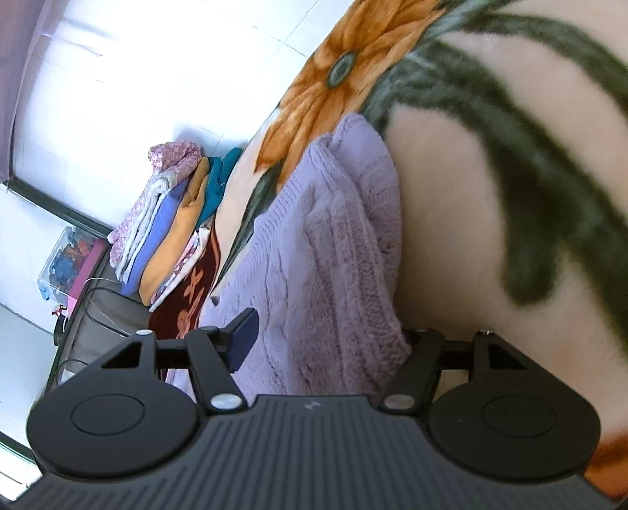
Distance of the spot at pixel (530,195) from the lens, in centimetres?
approximately 9.1 centimetres

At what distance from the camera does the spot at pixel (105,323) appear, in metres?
approximately 0.758 metres

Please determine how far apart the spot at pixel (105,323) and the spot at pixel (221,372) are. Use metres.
approximately 0.978 metres

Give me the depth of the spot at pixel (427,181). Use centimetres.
approximately 14.0 centimetres

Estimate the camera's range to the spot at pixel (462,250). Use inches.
approximately 4.5 inches

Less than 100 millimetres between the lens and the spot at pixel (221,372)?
yes

